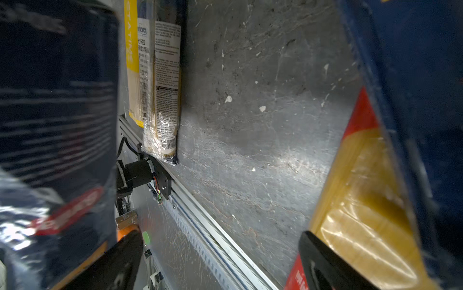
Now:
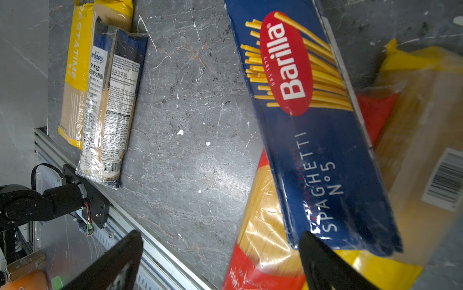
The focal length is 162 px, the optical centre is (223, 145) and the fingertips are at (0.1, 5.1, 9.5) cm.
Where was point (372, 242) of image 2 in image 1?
out of view
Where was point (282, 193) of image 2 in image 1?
[418, 178]
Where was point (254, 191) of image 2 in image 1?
[337, 171]
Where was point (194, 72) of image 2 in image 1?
[241, 13]
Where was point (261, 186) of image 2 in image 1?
[351, 165]
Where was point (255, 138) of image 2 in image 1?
[339, 90]
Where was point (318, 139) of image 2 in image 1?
out of view
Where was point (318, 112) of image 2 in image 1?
out of view
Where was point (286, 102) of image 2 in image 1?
out of view
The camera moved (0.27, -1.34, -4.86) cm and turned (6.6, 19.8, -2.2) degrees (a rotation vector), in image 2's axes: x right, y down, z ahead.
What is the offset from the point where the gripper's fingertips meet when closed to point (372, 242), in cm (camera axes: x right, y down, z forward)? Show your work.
In image 1: out of view, so can't triangulate
Depth by eye ≈ 10.1 cm
Right of the camera ≈ 9.3 cm
Down from the camera ≈ 5.6 cm
From the fingertips = (right, down, depth) - fingertips = (9.3, 5.6, 10.1) - (0.1, 5.1, 9.5) = (9.2, 0.5, 0.6) cm
Is that point where the fingertips would close? no
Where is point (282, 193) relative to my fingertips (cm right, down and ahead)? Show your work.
In image 1: (418, 178)
Lens distortion: small
Without the rotation = (418, 178) rotated by (-6.6, -19.8, 2.2) degrees = (320, 191)
Disparity in x = 320 - 282 = 38 px
Pixels from centre = 320 - 223 = 97 px
Depth = (focal length · move right - pixels from centre · move ahead) / disparity = (162 · 0.27 - 97 · (-4.86)) / 38 = (43.74 - (-471.42)) / 38 = 515.16 / 38 = 13.6 cm
Right of the camera ≈ 5.0 cm
Down from the camera ≈ 3.7 cm
From the fingertips = (right, down, depth) - fingertips = (5.0, 3.7, 13.6) - (0.1, 5.1, 9.5) = (4.9, -1.4, 4.1) cm
Is that point where the fingertips would close? no
